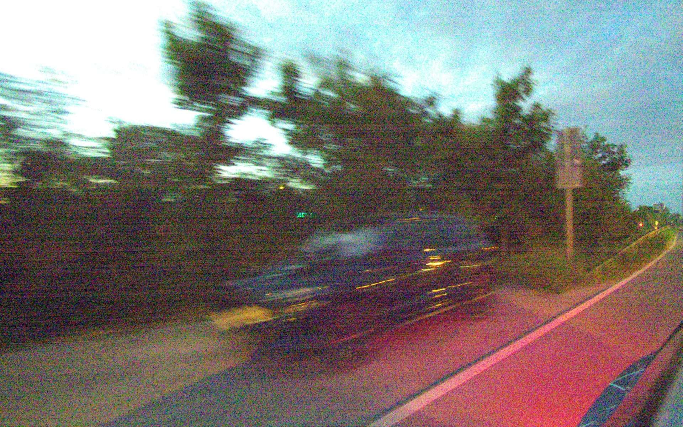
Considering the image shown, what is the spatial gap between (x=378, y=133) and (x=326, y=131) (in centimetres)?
165

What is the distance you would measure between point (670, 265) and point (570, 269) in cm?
561

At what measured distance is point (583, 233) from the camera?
16.1m

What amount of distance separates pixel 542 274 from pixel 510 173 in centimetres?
761

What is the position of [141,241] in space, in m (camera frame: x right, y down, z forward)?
(-4.02, 0.63, 7.27)

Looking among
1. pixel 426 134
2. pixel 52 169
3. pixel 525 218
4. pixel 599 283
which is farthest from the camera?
pixel 525 218

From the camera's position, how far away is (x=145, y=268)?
7.84 m

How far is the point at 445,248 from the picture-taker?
482cm

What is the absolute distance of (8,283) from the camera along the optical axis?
6.22 m

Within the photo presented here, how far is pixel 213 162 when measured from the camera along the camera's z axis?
8244 millimetres

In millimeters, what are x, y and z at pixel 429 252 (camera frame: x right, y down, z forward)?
(1207, 536, 4593)

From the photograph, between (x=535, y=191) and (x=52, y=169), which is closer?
(x=52, y=169)

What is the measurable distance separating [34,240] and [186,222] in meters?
2.45

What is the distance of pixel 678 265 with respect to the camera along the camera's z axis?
10909 mm

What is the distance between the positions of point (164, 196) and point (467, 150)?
10.1m

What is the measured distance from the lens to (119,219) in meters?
7.05

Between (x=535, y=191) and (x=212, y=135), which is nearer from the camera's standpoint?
(x=212, y=135)

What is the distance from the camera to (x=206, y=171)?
689 cm

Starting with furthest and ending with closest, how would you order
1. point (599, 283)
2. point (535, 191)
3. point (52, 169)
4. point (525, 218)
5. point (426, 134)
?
point (535, 191)
point (525, 218)
point (426, 134)
point (599, 283)
point (52, 169)

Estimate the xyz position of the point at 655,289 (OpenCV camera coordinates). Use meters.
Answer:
(6.57, 1.59, 7.29)

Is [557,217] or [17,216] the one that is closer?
[17,216]

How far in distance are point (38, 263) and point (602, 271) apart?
12780mm

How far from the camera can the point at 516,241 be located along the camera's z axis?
1443 cm
